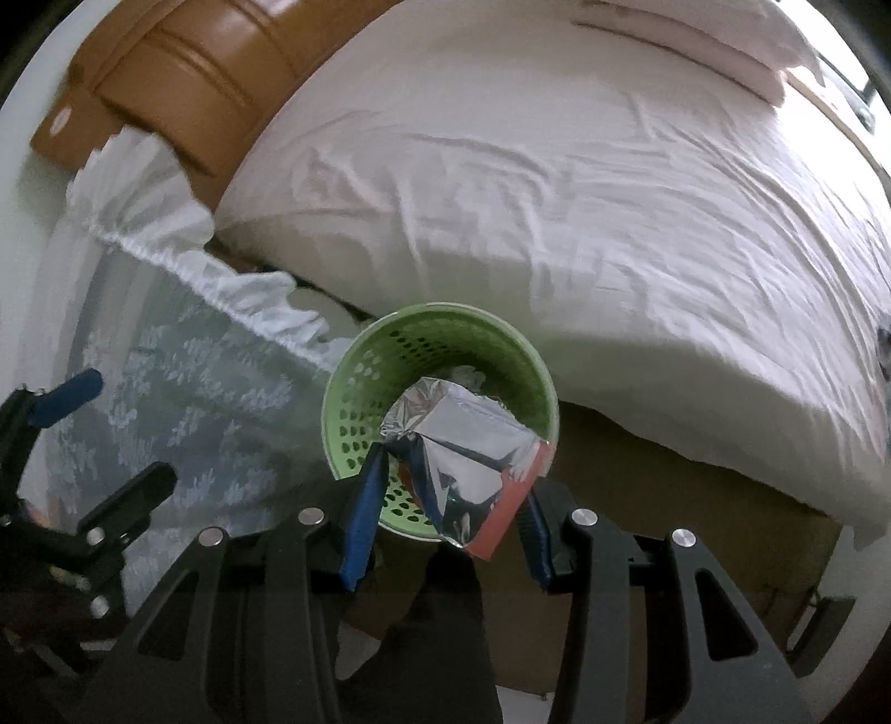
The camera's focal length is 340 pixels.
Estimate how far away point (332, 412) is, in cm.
40.0
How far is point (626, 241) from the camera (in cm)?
38.4
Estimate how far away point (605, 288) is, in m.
0.37
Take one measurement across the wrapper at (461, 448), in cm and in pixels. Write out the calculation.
Actual size ≈ 4.0 cm
Edge pixels: (423, 509), (493, 399)
Size in pixels = √((493 - 423)² + (509 - 399)²) = 130 px
